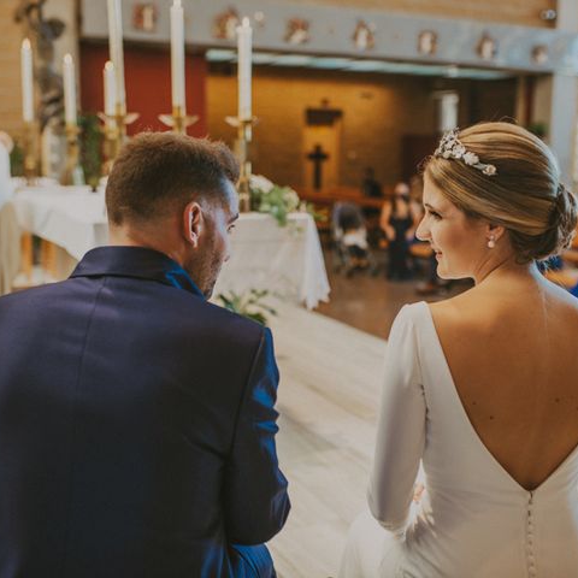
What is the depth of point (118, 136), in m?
4.305
